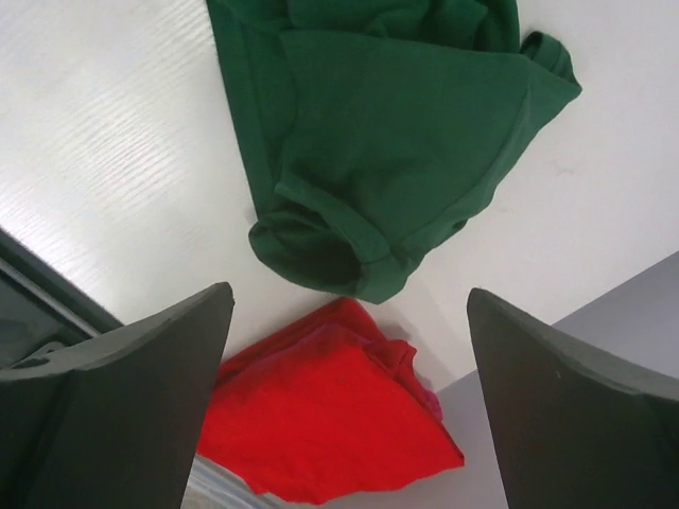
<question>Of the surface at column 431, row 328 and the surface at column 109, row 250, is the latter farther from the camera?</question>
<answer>No</answer>
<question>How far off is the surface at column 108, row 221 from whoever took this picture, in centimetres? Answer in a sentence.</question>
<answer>It's roughly 35.7 cm from the lens.</answer>
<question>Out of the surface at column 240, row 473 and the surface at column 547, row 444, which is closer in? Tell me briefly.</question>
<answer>The surface at column 547, row 444.</answer>
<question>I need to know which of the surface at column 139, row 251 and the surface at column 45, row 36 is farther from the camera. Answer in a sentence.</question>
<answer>I think the surface at column 139, row 251.</answer>
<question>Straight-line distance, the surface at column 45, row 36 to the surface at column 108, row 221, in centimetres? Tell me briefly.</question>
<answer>Best guess: 14.5 cm.</answer>
